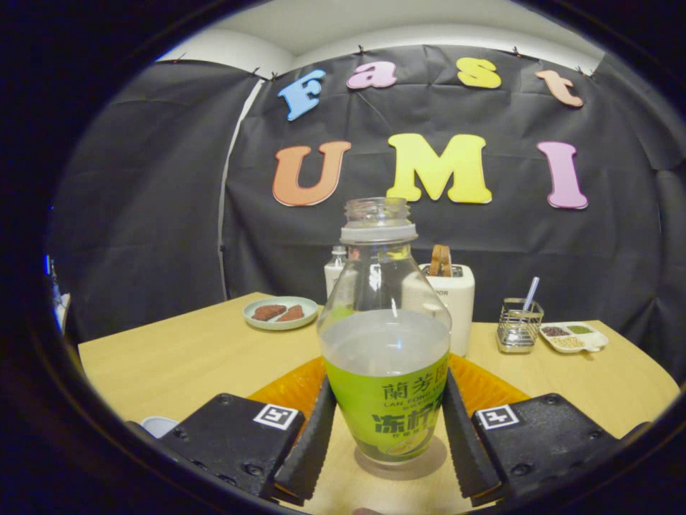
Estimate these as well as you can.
Q1. Could you estimate how far pixel column 304, row 113 is from the camera, in centimetres?
A1. 77.5 cm

Q2. Could you estimate how far pixel column 576, row 217 is from the camera, in centimetres?
A2. 38.9 cm

Q3. Could you estimate how far pixel column 379, row 248 is from the camera, in centimetres?
A3. 9.9 cm

Q4. Could you estimate how far pixel column 294, row 363 is from the camera, in centimetres?
A4. 36.4 cm

Q5. Could you estimate how far the ribbed orange coaster at column 285, row 390 is from the camera, in centimetres?
A5. 9.8 cm

